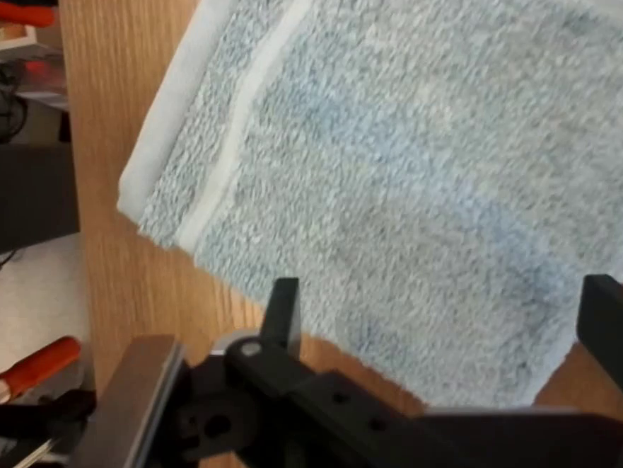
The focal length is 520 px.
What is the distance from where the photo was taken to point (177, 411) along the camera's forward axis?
0.103 meters

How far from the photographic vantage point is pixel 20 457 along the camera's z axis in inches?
12.03

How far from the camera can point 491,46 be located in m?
0.181

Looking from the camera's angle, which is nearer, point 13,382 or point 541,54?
point 541,54

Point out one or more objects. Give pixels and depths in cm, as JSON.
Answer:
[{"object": "towel", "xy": [412, 158], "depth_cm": 19.4}]

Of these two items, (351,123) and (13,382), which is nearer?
(351,123)

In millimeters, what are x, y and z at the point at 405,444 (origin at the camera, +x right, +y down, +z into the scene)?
(14, 31, 76)

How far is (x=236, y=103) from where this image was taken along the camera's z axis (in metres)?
0.208

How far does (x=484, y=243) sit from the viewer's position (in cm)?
18.9

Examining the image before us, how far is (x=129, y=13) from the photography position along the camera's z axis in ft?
0.737

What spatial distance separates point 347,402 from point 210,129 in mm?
150

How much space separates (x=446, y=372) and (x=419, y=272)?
0.136ft

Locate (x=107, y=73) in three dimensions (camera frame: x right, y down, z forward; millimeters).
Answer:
(-87, -69, 233)

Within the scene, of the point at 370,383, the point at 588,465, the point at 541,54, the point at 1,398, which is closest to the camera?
the point at 588,465

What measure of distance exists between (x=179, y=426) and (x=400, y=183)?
0.408 ft

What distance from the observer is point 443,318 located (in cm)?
19.9

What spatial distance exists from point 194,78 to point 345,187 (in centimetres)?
7.4

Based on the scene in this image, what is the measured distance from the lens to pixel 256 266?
219mm
